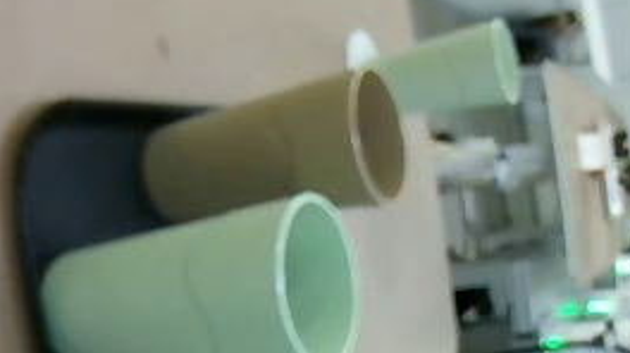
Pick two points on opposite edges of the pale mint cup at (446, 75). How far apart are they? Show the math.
Physical size ≈ 7.3 cm
Edges: (439, 37), (453, 107)
Apparent size = √((453 − 439)² + (107 − 37)²) = 71 px
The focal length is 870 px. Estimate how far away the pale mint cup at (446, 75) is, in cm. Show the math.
Depth = focal length × physical size / apparent size = 870 × 7.3 / 71 = 89.5 cm
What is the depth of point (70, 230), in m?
0.50
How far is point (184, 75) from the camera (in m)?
0.62
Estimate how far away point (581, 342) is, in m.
2.14
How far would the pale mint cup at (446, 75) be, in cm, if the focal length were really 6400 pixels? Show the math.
Depth = focal length × physical size / apparent size = 6400 × 7.3 / 71 = 658.0 cm
